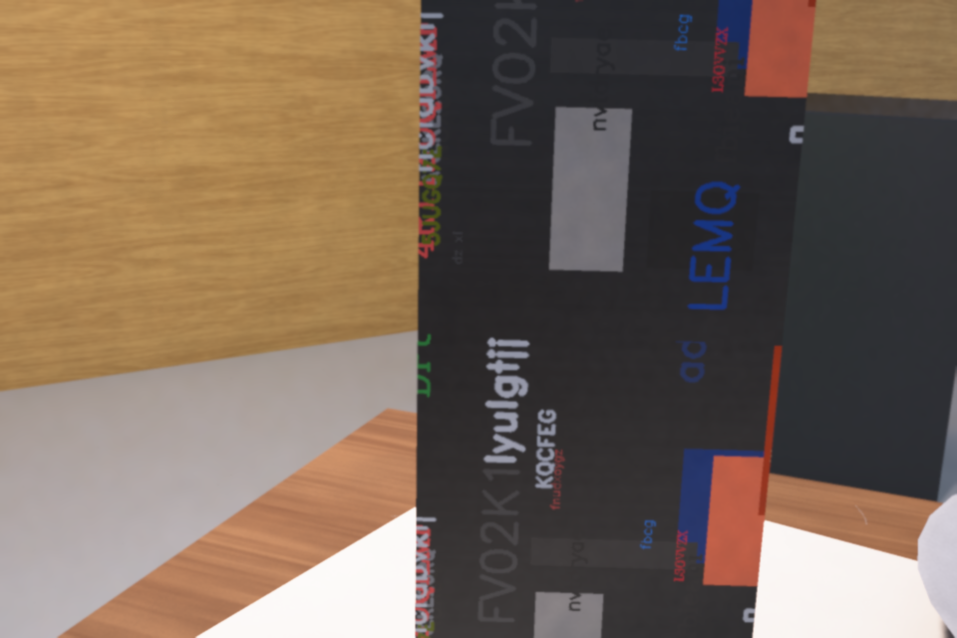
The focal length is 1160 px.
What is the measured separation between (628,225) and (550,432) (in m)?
0.043

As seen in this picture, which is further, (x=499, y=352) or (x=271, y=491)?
(x=271, y=491)

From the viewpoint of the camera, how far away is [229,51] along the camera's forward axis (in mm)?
2757

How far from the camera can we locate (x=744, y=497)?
8.96 inches

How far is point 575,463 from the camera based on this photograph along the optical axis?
226mm

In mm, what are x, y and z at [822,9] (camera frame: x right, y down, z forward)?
(1108, -996, 3733)

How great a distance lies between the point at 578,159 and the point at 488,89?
0.020 m

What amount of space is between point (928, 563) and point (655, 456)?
142 millimetres

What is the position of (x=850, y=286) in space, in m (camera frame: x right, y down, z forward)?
(0.688, -0.060, 2.143)

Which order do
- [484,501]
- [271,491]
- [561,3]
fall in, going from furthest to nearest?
[271,491]
[484,501]
[561,3]

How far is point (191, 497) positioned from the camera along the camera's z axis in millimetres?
2146

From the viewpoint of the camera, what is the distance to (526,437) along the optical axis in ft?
0.738

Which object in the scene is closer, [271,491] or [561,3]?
[561,3]

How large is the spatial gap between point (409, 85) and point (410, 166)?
21.4 cm

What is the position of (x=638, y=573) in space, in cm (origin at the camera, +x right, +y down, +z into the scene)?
(3.2, 5.1, 23.3)

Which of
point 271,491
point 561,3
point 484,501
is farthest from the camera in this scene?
point 271,491

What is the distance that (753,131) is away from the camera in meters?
0.208

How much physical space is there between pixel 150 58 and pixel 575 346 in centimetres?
263.4

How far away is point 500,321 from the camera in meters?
0.219

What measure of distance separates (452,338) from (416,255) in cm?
295.5

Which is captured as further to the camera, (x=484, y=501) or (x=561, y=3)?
(x=484, y=501)

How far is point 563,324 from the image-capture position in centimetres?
21.9

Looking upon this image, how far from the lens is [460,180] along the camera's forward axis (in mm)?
212
